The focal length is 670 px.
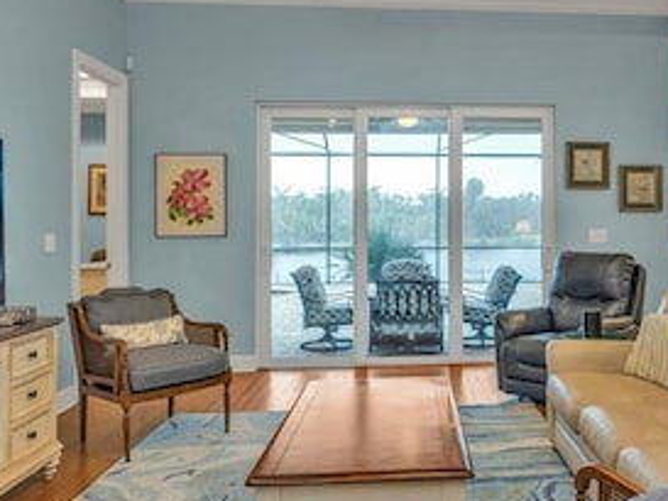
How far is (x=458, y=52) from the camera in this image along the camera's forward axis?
17.7 ft

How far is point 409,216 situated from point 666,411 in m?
3.23

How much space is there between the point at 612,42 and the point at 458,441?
4.26 m

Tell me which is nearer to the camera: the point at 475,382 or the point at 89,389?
the point at 89,389

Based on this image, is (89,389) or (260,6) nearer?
(89,389)

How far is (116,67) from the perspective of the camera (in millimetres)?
5418

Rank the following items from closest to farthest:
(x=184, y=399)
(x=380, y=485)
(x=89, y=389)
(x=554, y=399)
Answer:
(x=380, y=485), (x=554, y=399), (x=89, y=389), (x=184, y=399)

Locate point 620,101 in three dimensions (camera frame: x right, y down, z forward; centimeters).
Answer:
(245, -127, 533)

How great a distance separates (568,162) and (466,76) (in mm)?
1126

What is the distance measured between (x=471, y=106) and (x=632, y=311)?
7.17 ft

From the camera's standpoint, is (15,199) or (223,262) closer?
(15,199)

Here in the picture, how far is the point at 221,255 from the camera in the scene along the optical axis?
5678 mm

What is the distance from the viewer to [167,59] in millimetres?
5591

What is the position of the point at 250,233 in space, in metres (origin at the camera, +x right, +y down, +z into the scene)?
(-0.61, -0.15, 5.65)

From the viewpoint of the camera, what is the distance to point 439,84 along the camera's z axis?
544 cm

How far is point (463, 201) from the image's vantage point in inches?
218

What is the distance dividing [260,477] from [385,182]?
3.76 metres

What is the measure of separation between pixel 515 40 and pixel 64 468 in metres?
4.31

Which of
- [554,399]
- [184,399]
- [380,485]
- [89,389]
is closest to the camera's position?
[380,485]

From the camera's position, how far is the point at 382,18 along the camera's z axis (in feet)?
17.8

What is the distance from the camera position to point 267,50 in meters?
5.52

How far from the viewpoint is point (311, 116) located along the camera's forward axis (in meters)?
5.64

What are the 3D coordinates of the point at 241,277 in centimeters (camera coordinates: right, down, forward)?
(-68, 20, 567)
